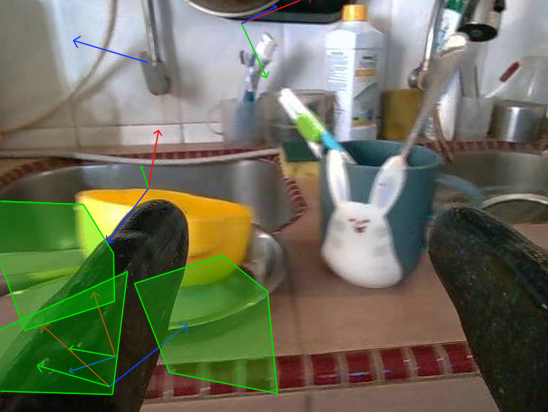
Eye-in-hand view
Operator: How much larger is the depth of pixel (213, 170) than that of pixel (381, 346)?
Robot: ~432 millimeters
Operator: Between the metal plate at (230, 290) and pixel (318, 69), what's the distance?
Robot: ~561 millimeters
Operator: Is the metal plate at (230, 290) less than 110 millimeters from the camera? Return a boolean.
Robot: false
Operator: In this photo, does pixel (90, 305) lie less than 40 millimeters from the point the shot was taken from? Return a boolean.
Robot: false
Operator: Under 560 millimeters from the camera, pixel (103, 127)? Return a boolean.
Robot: false
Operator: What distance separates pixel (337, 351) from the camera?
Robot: ~233 millimeters
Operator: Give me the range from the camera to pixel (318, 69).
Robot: ~706 millimeters
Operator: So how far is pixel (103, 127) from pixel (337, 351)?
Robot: ~638 millimeters
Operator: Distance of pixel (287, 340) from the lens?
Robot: ~242 millimeters
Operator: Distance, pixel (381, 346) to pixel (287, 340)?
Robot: ~57 millimeters
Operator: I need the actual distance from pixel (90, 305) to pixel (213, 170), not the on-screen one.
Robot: ~616 millimeters
